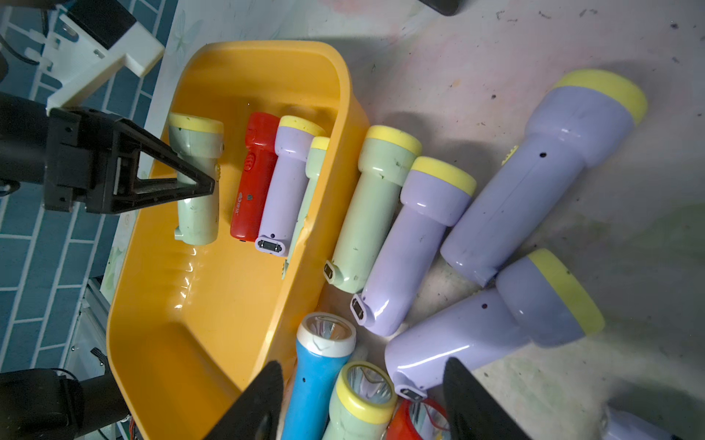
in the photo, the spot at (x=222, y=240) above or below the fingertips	Above.
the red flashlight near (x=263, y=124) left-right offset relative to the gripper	3.6 inches left.
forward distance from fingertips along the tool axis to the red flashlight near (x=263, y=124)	7.6 inches.
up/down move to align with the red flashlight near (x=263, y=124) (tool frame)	2.5 inches up.
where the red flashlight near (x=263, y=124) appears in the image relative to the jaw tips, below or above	Above.
